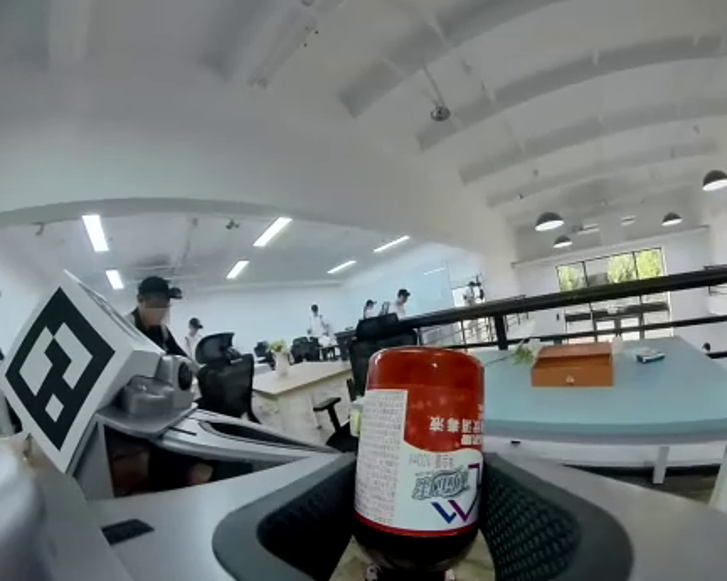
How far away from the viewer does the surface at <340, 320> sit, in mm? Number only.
6525

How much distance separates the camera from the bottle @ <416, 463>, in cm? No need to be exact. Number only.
7

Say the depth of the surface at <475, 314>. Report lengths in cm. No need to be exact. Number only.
141

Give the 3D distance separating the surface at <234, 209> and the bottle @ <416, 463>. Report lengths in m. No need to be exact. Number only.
2.52

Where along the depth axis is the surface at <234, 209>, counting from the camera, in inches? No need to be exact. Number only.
86

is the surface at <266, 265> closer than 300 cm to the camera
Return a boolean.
false

